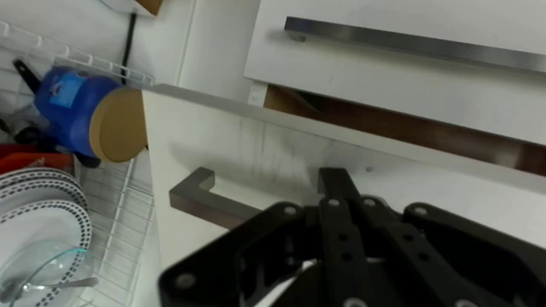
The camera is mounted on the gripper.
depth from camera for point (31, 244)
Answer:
55.9 cm
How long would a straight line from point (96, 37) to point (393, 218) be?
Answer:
74.7 cm
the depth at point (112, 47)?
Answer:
70.6 cm
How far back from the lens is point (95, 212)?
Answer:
77.8 cm
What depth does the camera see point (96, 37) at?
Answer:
66.7 cm
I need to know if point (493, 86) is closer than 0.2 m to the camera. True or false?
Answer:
false
